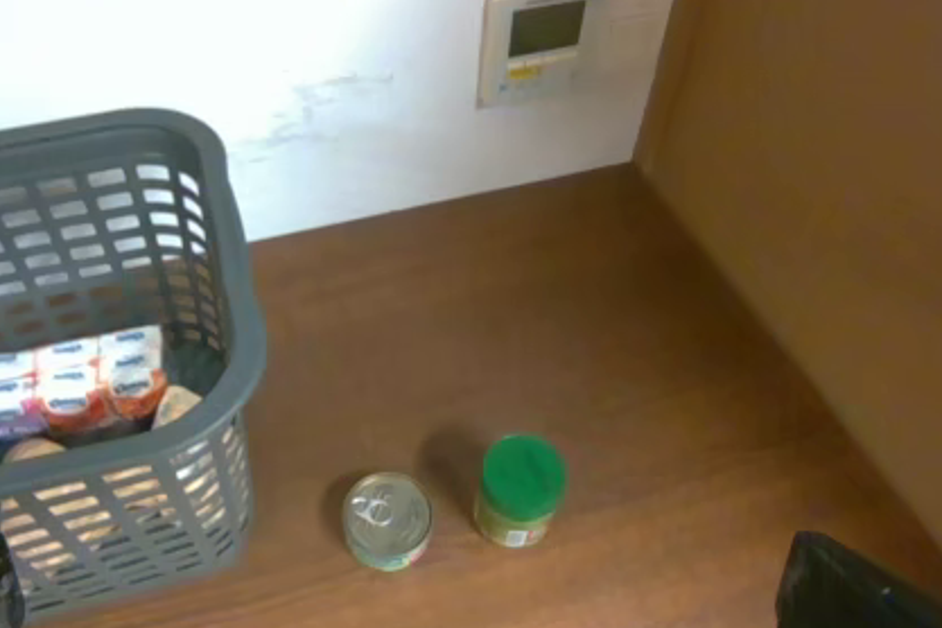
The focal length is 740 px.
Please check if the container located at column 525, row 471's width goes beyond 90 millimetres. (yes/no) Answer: no
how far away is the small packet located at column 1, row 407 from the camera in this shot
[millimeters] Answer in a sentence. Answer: I'd estimate 599 millimetres.
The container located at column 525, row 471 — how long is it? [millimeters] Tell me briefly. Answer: Around 93 millimetres, longest side.
